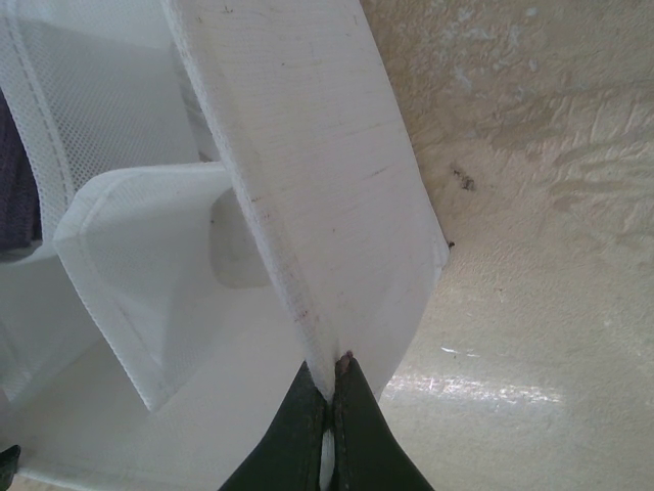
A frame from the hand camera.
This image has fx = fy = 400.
(1) Find the depth of the surface at 475,231.
[a] 15.3 cm
[b] 51.6 cm
[c] 94.9 cm
[d] 28.1 cm
Solution: a
(2) the depth at the surface at 456,295?
[a] 31.1 cm
[b] 8.4 cm
[c] 16.2 cm
[d] 59.8 cm
Solution: c
(3) Can you tell how far the surface at 243,241 is from the camera?
[a] 18.5 cm
[b] 38.9 cm
[c] 8.8 cm
Solution: a
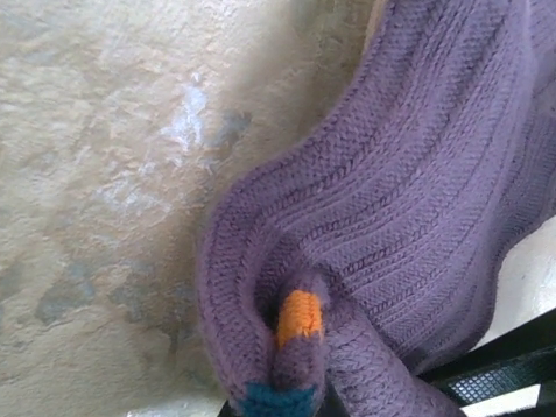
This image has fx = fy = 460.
(4) Find the depth of the surface at 532,302.
[a] 18.9 cm
[b] 28.0 cm
Solution: a
(5) the depth at the surface at 344,285?
[a] 2.4 cm
[b] 9.5 cm
[c] 3.8 cm
[d] 6.0 cm
Solution: b
(6) Can you tell how far the surface at 192,57 is from the camera?
[a] 14.5 cm
[b] 7.7 cm
Solution: b
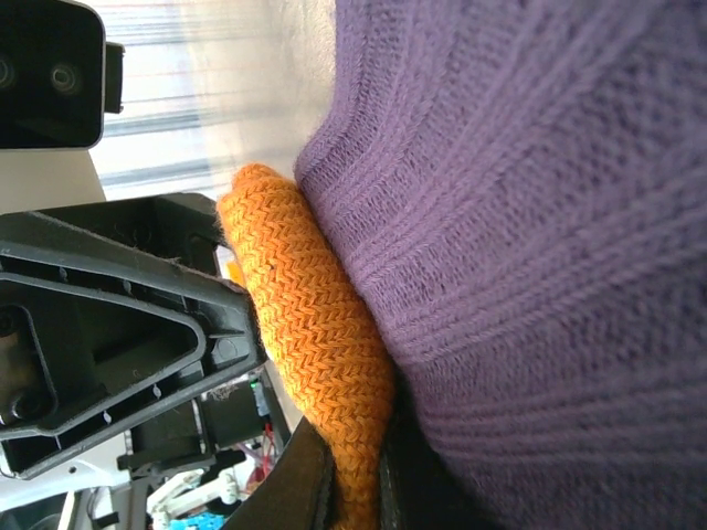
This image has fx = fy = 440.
(7) Find the depth of the surface at 240,75.
[a] 41.1 cm
[b] 21.8 cm
[c] 146.4 cm
[d] 77.6 cm
Solution: b
(8) the depth at the surface at 327,396?
[a] 12.9 cm
[b] 6.8 cm
Solution: b
(9) Can you tell how far the surface at 508,78 is from the camera?
[a] 1.3 cm
[b] 2.4 cm
[c] 7.9 cm
[d] 4.3 cm
Solution: d
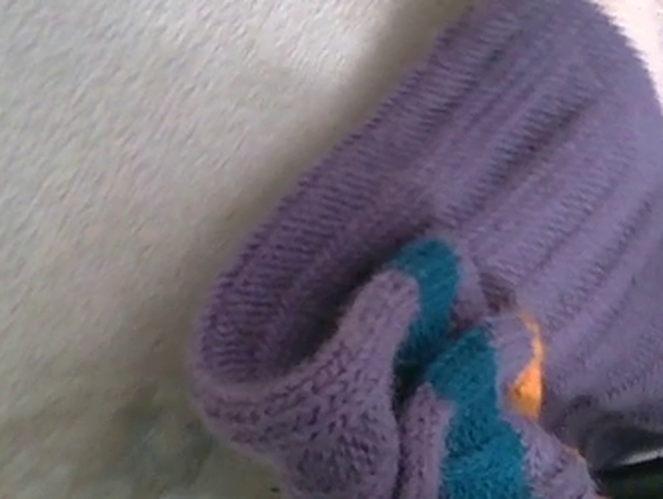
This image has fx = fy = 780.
(10) Find the depth of the surface at 383,191.
[a] 3.0 cm
[b] 1.7 cm
[c] 9.2 cm
[d] 5.2 cm
Solution: c
(11) the depth at the surface at 449,79?
[a] 9.7 cm
[b] 6.4 cm
Solution: a
(12) Can you tell how far the surface at 381,285 is from the camera?
[a] 18.2 cm
[b] 8.4 cm
[c] 39.5 cm
[d] 85.7 cm
Solution: b
